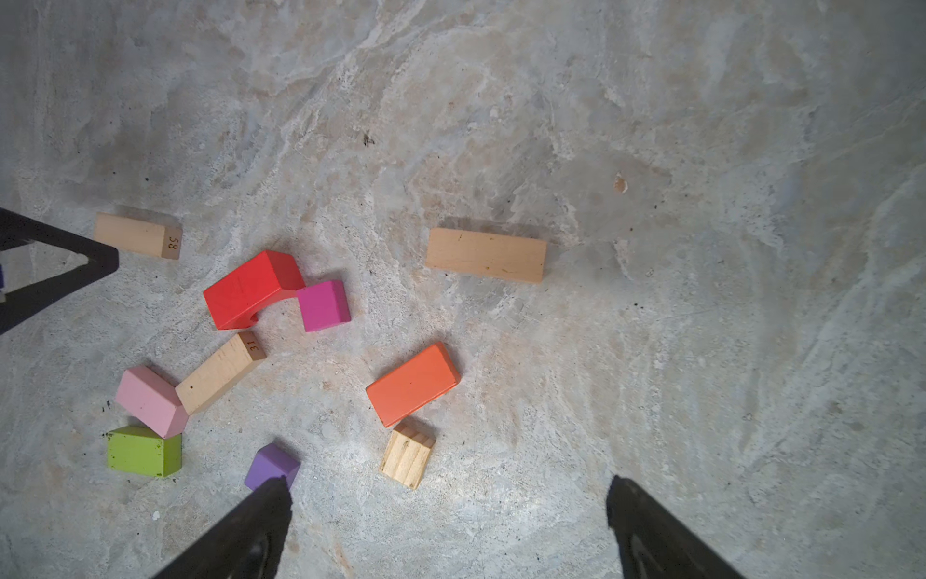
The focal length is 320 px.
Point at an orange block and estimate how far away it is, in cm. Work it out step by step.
Pixel: (426, 377)
Opposite edges: (374, 409), (451, 360)
Size in pixels = √((451 − 374)² + (409 − 360)²) = 91 px
Actual size ≈ 6.2 cm
Depth = focal length × actual size / size in pixels = 320 × 6.2 / 91 = 21.8 cm
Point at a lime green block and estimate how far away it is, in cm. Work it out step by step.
Pixel: (140, 453)
Opposite edges: (108, 447), (180, 454)
Size in pixels = √((180 − 108)² + (454 − 447)²) = 72 px
Actual size ≈ 6.5 cm
Depth = focal length × actual size / size in pixels = 320 × 6.5 / 72 = 28.9 cm
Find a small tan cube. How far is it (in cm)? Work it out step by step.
Pixel: (410, 447)
Opposite edges: (386, 449), (426, 463)
Size in pixels = √((426 − 386)² + (463 − 449)²) = 42 px
Actual size ≈ 2.9 cm
Depth = focal length × actual size / size in pixels = 320 × 2.9 / 42 = 22.1 cm
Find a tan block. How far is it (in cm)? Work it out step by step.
Pixel: (239, 356)
Opposite edges: (183, 404), (256, 341)
Size in pixels = √((256 − 183)² + (404 − 341)²) = 96 px
Actual size ≈ 7.8 cm
Depth = focal length × actual size / size in pixels = 320 × 7.8 / 96 = 26.0 cm
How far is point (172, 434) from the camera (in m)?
0.269
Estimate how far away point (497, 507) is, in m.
0.222
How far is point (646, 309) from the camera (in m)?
0.201
